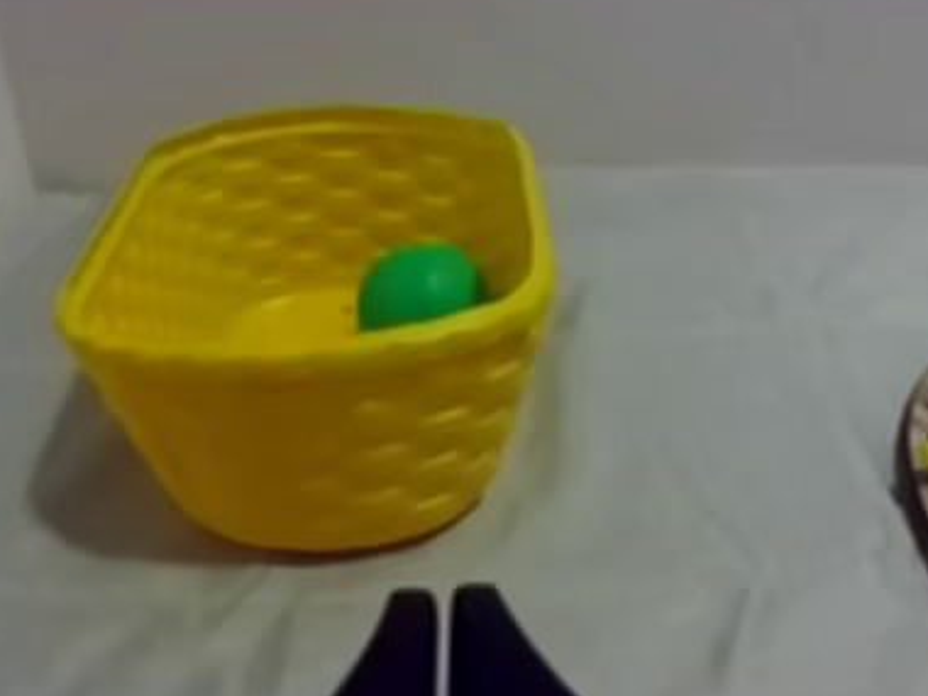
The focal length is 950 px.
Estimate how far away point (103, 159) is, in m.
0.69
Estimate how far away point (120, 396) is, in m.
0.34
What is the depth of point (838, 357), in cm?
47.3
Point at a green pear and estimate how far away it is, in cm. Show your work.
Location: (418, 284)
Edge pixels: (359, 294), (479, 272)
Span in the image = √((479 - 359)² + (294 - 272)²) = 122 px
Actual span ≈ 5.9 cm
Depth = focal length · actual span / span in the image = 950 · 5.9 / 122 = 45.9 cm
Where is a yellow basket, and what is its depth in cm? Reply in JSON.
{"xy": [304, 404], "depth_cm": 32.1}
